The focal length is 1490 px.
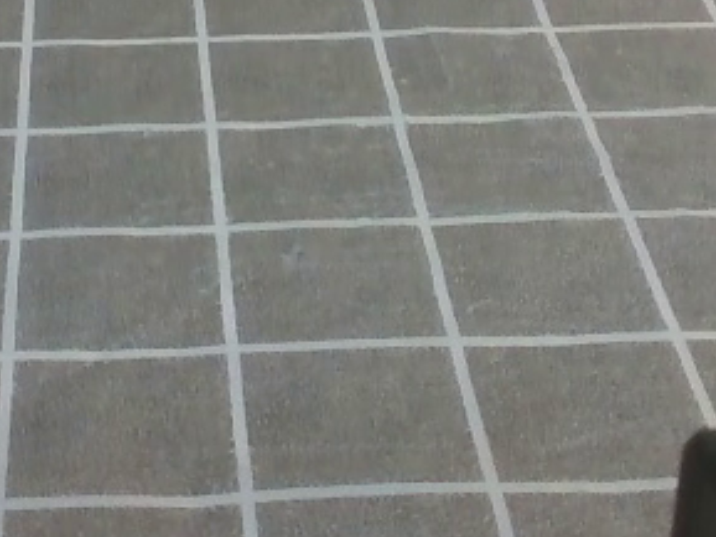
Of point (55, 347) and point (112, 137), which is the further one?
point (112, 137)

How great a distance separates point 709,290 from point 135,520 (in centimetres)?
15.2

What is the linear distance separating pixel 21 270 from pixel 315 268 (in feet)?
0.237

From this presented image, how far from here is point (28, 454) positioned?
0.319 metres

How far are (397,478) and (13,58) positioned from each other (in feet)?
0.593

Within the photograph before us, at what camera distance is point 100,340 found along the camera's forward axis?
0.345m

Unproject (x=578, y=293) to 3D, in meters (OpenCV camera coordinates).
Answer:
(0.052, 0.006, 0.369)

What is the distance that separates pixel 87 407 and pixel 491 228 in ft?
0.379

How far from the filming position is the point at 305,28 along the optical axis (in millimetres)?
444

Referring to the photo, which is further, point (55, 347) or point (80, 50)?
point (80, 50)

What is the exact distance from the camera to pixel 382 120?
413 millimetres

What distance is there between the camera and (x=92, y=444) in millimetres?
322

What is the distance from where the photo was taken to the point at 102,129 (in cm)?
40.2

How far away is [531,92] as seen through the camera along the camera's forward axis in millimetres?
428

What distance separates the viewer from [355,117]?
1.357ft

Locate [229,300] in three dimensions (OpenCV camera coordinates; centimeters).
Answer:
(-3.1, 0.8, 35.7)

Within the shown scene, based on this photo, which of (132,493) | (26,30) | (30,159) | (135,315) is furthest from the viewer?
(26,30)

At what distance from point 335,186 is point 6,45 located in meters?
0.112

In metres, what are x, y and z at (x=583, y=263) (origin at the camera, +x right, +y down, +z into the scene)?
(0.055, -0.002, 0.376)

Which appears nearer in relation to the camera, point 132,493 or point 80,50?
point 132,493

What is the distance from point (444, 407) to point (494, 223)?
6.4 centimetres

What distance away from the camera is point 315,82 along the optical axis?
0.424 meters

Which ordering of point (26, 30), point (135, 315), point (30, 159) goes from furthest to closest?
point (26, 30)
point (30, 159)
point (135, 315)
